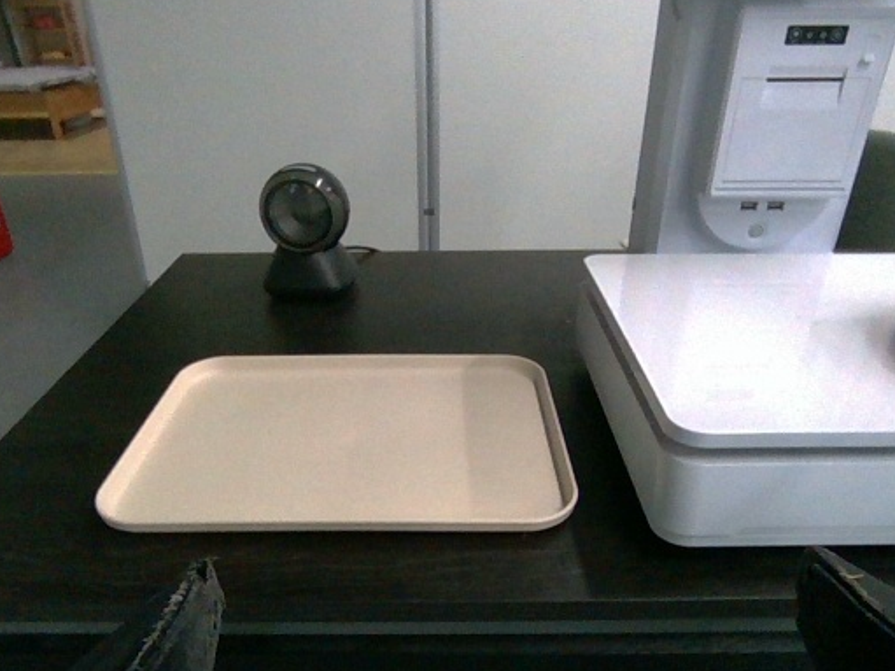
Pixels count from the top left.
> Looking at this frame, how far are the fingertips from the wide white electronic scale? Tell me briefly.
Estimated at 319mm.
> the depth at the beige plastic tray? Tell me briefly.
511mm from the camera.
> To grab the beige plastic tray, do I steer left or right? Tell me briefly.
Should be left.
